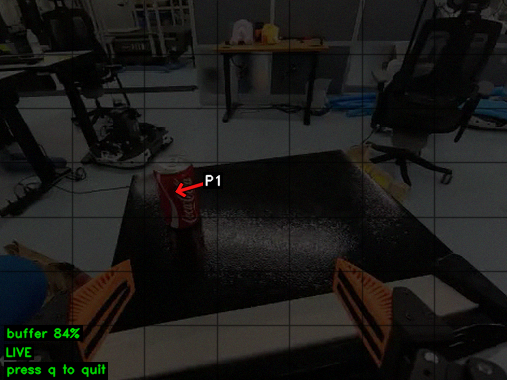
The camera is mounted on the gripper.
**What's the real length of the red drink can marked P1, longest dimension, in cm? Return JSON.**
{"result_cm": 10.9}

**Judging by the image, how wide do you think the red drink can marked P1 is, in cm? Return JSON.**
{"result_cm": 5.5}

